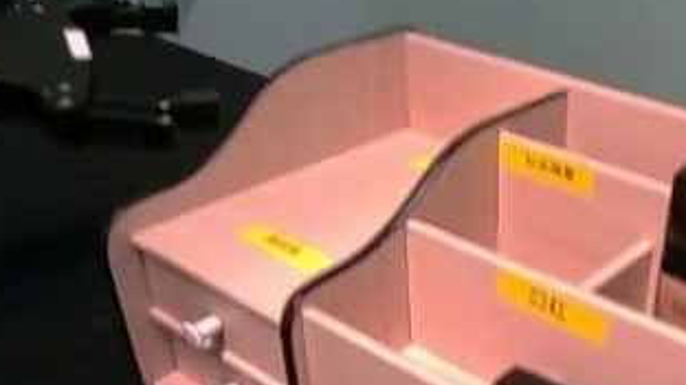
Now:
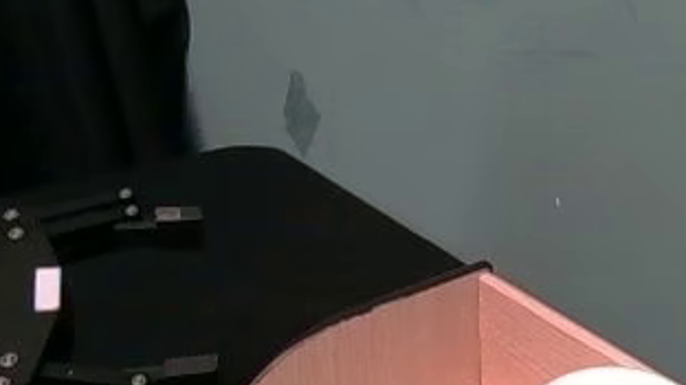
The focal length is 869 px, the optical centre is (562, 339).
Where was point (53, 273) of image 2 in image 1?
[79, 34]
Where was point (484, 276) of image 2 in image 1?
[409, 34]
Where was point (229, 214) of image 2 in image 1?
[124, 82]
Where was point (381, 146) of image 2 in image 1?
[262, 14]
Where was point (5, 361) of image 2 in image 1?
[63, 88]
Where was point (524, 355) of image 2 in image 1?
[447, 92]
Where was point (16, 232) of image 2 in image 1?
[38, 8]
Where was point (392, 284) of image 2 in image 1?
hidden
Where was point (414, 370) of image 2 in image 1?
[364, 104]
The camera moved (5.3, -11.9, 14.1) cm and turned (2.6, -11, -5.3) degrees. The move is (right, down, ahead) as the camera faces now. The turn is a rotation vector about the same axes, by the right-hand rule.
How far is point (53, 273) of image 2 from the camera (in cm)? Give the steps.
In image 1: (79, 34)
Lens distortion: small
With the camera's turn undone = (79, 34) rotated by (-2.6, 11, 5.3) degrees = (308, 67)
Parallax in x = 308 - 53 = 255 px
Pixels from centre = 308 - 562 = -254 px
Depth = (focal length * move right - pixels from centre * move ahead) / parallax = (869 * 5.3 - (-254) * 14.1) / 255 = (4605.7 - (-3581.4)) / 255 = 8187.1 / 255 = 32.1 cm
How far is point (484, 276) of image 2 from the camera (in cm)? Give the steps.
In image 1: (409, 34)
Lens distortion: small
With the camera's turn undone = (409, 34) rotated by (-2.6, 11, 5.3) degrees = (604, 76)
Parallax in y = 76 - 276 = -200 px
Pixels from centre = 76 - 339 = -263 px
Depth = (focal length * move down - pixels from centre * move ahead) / parallax = (869 * (-11.9) - (-263) * 14.1) / (-200) = (-10341.1 - (-3708.3)) / (-200) = -6632.8 / (-200) = 33.2 cm
